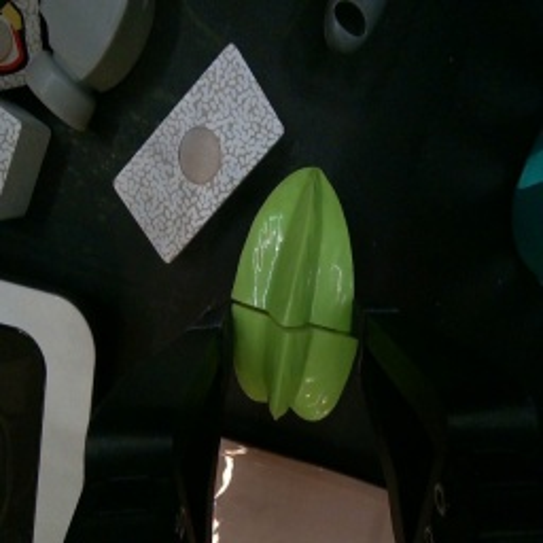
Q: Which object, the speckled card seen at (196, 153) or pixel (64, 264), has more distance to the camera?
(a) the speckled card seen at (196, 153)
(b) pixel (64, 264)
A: b
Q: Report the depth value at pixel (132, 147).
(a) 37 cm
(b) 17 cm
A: b
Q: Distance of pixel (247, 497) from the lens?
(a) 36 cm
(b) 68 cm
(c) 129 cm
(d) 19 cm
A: d
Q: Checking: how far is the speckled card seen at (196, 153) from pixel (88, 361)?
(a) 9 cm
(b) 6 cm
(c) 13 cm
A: a
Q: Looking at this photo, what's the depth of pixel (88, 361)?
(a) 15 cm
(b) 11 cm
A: a
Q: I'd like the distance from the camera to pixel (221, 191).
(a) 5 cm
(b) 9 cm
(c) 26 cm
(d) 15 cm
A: d
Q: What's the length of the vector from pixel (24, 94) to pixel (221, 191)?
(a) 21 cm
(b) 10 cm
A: b
